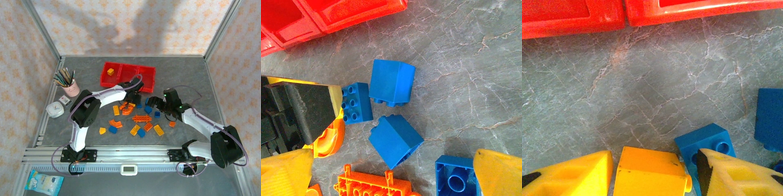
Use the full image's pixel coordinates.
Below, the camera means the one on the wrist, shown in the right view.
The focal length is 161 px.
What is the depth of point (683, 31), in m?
0.11
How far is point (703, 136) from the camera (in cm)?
10.2
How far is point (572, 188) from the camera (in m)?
0.06
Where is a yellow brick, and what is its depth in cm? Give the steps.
Pixel: (648, 175)
Opposite edges: (616, 171), (685, 171)
Apparent size = 685 - 616 = 69 px
True size ≈ 3.8 cm
Distance = focal length · true size / apparent size = 161 · 3.8 / 69 = 8.9 cm
